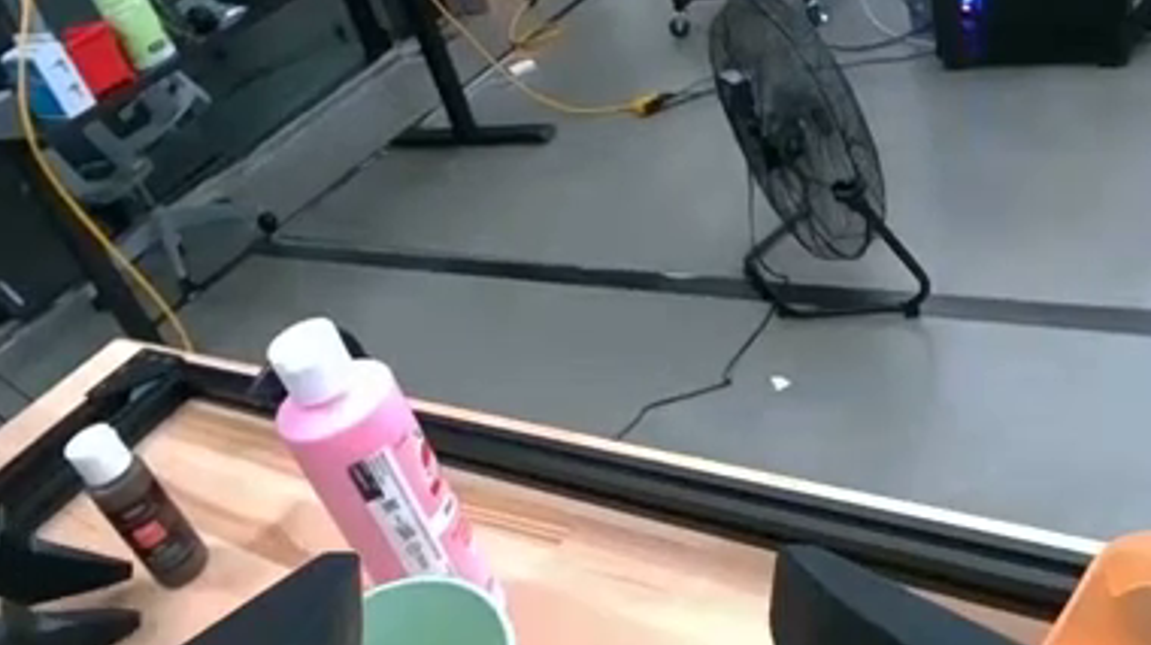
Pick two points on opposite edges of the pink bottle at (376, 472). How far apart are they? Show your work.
Real span ≈ 4.9 cm
Edges: (322, 504), (430, 442)
Span in pixels = sqrt((430 - 322)^2 + (504 - 442)^2) = 125 px
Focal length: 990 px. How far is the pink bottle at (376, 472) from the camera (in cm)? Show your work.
Distance from the camera = focal length * real span / span in pixels = 990 * 4.9 / 125 = 38.8 cm
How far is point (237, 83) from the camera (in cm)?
395.6
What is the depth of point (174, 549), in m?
0.544
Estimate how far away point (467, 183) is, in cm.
315.7
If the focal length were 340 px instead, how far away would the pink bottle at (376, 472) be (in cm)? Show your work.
Distance from the camera = focal length * real span / span in pixels = 340 * 4.9 / 125 = 13.3 cm
